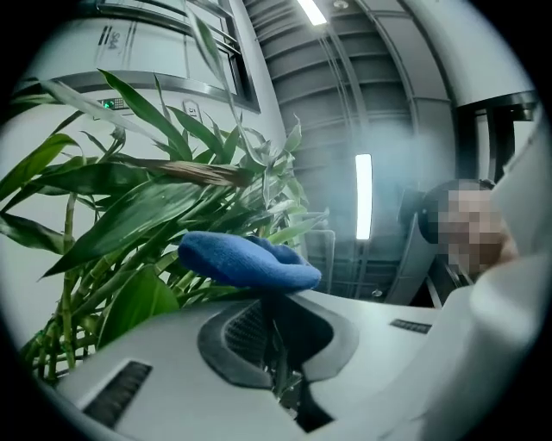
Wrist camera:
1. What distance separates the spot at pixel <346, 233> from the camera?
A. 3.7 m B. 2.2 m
B. 2.2 m
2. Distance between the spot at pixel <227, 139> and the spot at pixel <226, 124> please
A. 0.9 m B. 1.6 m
A. 0.9 m
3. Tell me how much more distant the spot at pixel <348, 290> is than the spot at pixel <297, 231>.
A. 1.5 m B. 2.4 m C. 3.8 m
B. 2.4 m
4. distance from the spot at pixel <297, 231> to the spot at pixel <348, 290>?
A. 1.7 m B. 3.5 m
B. 3.5 m
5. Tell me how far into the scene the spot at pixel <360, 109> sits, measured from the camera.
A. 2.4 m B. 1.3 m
B. 1.3 m
